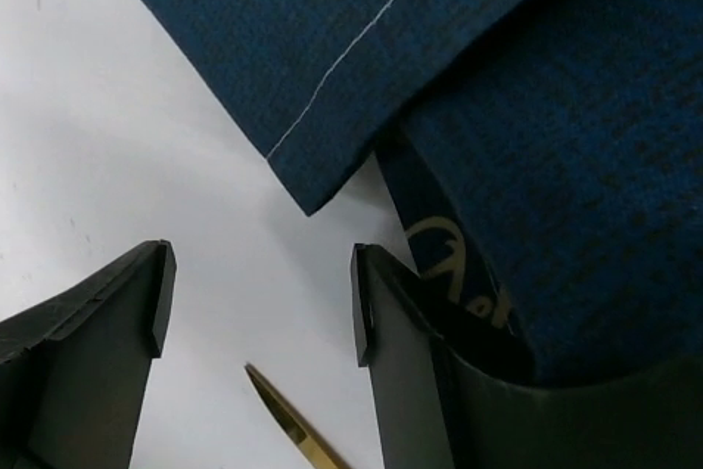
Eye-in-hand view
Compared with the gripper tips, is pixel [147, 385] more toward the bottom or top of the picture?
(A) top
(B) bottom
(B)
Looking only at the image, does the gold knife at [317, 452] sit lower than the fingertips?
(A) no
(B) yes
(B)
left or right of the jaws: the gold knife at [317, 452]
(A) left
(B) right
(B)
